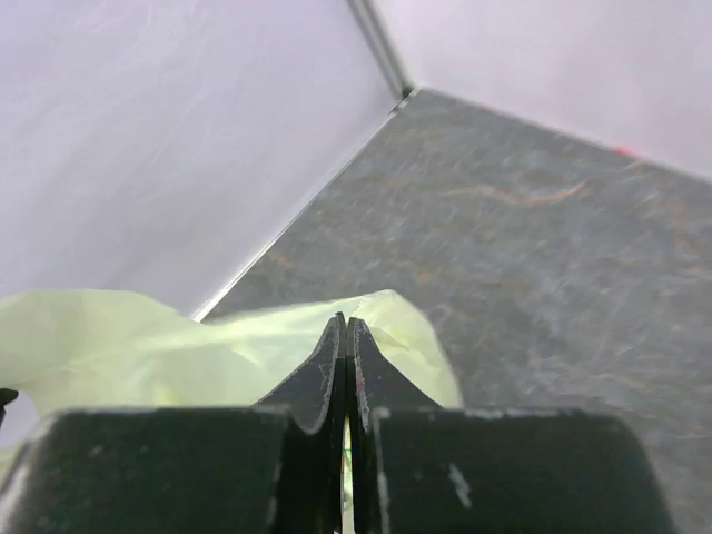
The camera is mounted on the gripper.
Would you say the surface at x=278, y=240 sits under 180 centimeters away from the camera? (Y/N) Y
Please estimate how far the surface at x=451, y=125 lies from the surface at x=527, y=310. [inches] 13 inches
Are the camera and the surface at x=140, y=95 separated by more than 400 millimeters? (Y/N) Y
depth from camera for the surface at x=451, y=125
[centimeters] 67 centimeters
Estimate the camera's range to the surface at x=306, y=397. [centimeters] 8 centimeters
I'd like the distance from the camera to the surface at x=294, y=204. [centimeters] 80 centimeters
